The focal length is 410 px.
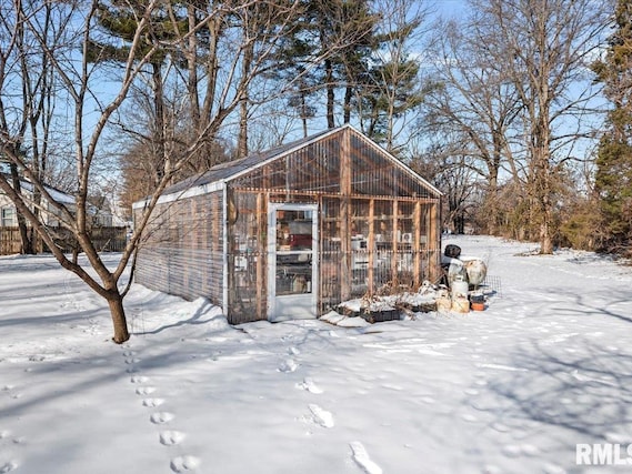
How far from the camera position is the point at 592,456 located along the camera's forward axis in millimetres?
3149

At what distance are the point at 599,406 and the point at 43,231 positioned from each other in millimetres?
6189

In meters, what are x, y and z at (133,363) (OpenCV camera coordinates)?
(-2.12, 1.47, 4.78)

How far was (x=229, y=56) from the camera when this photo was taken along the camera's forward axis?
860 cm

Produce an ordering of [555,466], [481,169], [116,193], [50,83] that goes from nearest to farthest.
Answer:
1. [555,466]
2. [50,83]
3. [116,193]
4. [481,169]

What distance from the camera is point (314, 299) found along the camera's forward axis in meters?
7.72

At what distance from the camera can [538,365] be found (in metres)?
5.15

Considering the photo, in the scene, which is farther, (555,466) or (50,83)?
(50,83)

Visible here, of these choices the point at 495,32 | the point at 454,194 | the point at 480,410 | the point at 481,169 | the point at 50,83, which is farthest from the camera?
the point at 454,194

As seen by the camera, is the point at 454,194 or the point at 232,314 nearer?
the point at 232,314

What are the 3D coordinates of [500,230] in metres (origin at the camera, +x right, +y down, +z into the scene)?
(11.46, -0.41, 25.89)

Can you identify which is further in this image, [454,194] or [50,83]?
[454,194]

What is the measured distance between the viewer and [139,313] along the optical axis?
7.60 m

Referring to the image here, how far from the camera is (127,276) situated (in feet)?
44.7

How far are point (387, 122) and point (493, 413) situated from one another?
1936 centimetres

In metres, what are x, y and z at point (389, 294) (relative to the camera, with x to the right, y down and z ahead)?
(1.47, 1.16, 8.35)

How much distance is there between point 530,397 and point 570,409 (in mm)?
349

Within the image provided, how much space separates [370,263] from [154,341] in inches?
170

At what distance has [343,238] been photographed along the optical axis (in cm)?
800

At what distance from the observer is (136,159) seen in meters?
10.4

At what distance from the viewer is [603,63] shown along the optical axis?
16.3 meters

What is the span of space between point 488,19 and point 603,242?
1168 centimetres

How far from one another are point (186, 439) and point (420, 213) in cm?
711
